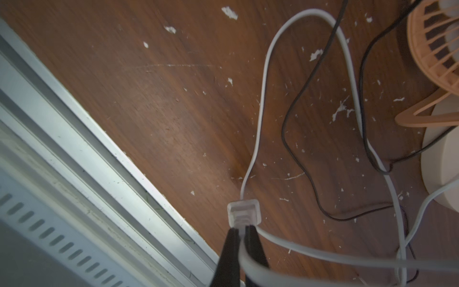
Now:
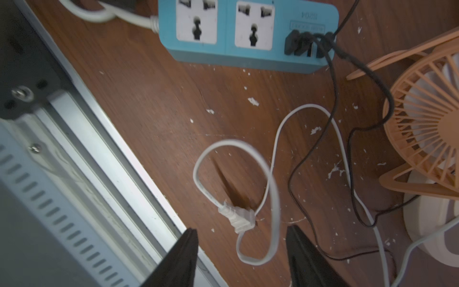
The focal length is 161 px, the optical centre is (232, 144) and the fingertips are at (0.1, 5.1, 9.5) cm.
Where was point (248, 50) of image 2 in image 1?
out of view
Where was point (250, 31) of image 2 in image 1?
out of view
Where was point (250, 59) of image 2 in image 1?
out of view
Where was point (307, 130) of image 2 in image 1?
[305, 55]
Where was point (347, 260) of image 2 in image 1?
[354, 220]
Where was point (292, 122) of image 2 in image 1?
[285, 43]
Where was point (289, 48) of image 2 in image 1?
out of view
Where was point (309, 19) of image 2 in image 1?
out of view
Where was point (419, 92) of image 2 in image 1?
out of view
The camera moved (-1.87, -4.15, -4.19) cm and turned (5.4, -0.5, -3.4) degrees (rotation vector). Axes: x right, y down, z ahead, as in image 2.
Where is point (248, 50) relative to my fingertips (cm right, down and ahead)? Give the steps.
In image 1: out of view, so can't triangulate
Depth by eye ~ 14.1 cm
Right of the camera ~ 1.4 cm
Down from the camera ~ -7.6 cm
From the fingertips = (right, down, depth) - fingertips = (1.4, -7.6, 14.1) - (0.1, 5.1, 9.5) = (1.3, -12.7, 4.6) cm
Would closing now pinch that exact spot? no
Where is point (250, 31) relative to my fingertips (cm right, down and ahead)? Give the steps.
In image 1: out of view, so can't triangulate
Depth by eye ~ 13.7 cm
Right of the camera ~ 1.5 cm
Down from the camera ~ -8.9 cm
From the fingertips = (right, down, depth) - fingertips = (1.5, -8.9, 13.7) - (0.1, 5.1, 9.5) = (1.4, -14.0, 4.2) cm
Would closing now pinch that exact spot? no
